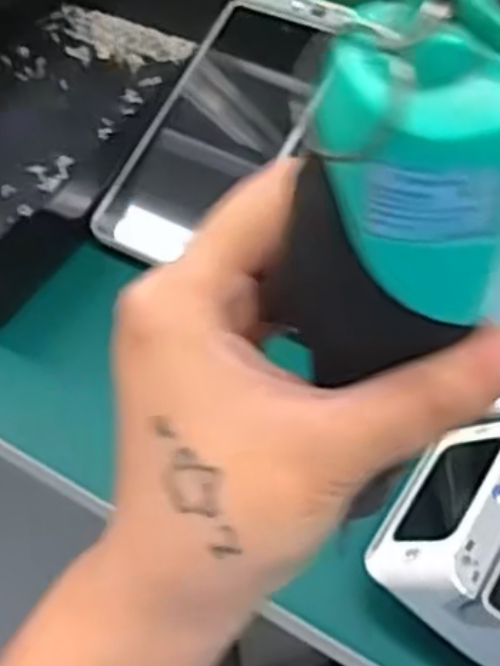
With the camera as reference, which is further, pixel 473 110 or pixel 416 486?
pixel 416 486

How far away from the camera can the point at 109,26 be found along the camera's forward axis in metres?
0.63

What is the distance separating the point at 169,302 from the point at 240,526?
0.163 feet

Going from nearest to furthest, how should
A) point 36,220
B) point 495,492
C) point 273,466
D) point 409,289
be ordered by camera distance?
point 409,289 < point 273,466 < point 495,492 < point 36,220

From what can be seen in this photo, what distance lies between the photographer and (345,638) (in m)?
0.40

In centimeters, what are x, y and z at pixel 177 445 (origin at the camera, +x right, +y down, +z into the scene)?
(-1.5, 2.4, 19.9)

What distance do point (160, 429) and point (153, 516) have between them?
20 millimetres

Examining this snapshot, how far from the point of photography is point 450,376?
0.19 meters

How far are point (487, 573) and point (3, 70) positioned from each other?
1.476ft

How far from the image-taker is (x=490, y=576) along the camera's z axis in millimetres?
337

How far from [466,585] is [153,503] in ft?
0.56

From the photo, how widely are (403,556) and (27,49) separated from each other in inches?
16.99

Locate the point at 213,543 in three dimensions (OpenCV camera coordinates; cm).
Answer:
(-0.8, 4.4, 19.9)

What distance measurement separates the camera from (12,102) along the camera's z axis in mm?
594

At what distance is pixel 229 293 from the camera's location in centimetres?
20.3

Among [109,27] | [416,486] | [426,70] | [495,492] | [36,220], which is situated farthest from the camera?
[109,27]

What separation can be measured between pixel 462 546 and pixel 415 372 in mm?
166

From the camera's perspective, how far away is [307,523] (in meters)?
0.20

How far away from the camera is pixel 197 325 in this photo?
0.658 ft

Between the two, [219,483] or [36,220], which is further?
[36,220]

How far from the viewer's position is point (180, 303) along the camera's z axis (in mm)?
201

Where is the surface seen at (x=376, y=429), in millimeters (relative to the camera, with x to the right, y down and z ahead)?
(26, 20, 195)
